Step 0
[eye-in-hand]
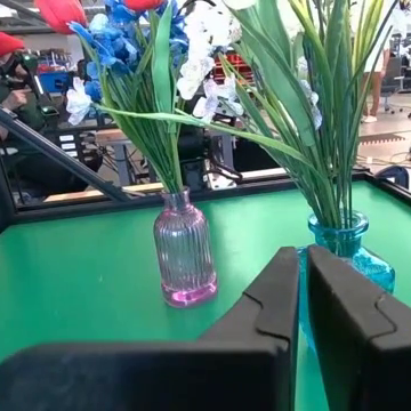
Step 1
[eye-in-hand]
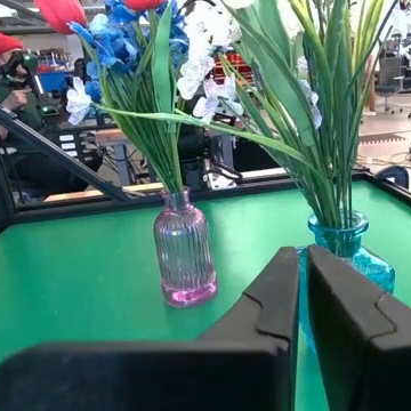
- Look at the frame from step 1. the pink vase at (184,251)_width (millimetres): 56
